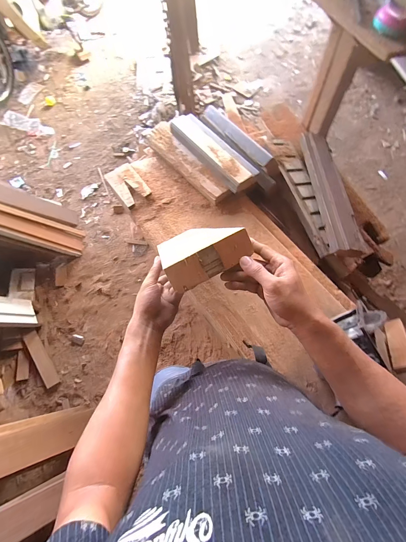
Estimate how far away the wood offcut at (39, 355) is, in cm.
145.3
